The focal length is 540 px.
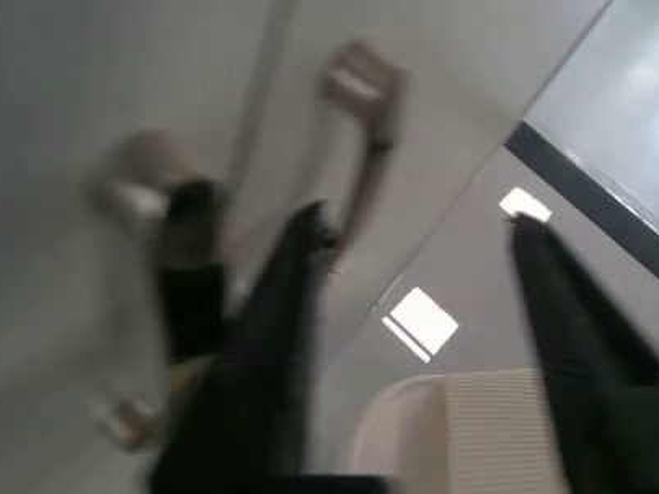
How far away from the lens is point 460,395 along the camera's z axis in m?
0.243

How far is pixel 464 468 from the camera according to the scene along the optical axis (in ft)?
0.720

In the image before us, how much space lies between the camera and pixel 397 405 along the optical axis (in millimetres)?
246

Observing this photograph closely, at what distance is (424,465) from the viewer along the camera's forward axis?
22.4 centimetres

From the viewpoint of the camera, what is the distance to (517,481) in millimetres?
214

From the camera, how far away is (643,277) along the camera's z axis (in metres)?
1.314

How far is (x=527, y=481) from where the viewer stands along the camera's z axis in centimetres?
21.4

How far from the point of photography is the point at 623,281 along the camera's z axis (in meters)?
1.292
